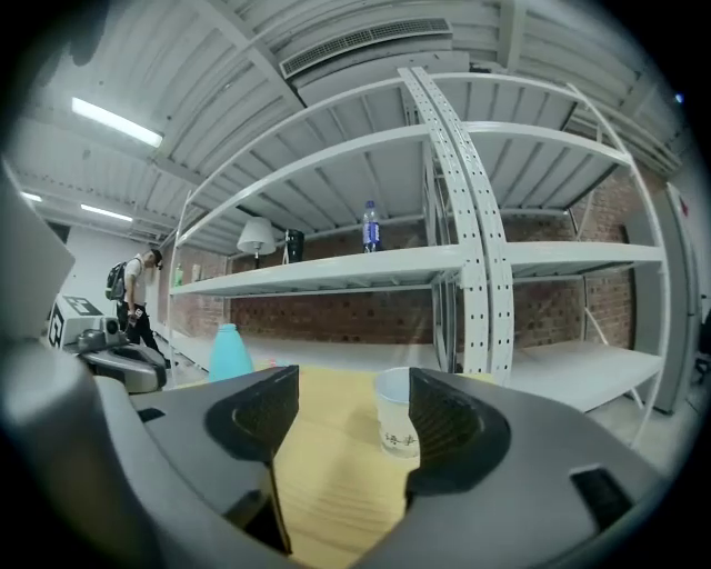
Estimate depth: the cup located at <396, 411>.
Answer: ~4.9 in
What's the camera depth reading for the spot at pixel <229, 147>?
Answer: ~59.6 in
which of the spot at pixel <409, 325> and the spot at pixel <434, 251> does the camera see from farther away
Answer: the spot at pixel <409, 325>
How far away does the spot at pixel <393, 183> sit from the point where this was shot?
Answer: ~27.2 in
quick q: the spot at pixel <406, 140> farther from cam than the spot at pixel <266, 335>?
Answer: no
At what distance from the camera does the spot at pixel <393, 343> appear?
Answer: ~39.0 in
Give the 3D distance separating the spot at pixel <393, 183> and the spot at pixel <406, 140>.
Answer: ~10.9 in
